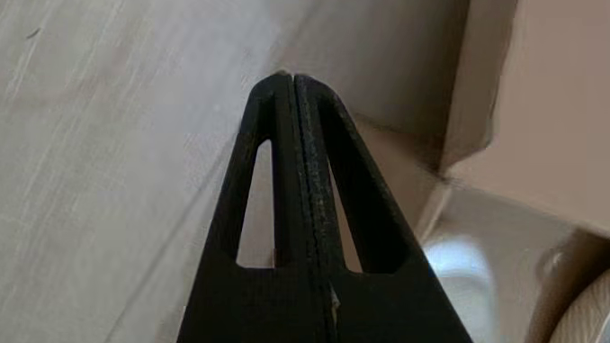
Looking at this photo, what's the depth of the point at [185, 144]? Roughly 31.3 cm.
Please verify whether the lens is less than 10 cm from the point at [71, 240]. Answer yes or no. no
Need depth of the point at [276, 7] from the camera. That's 30.3 cm.
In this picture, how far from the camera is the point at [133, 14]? About 28.3 cm from the camera.
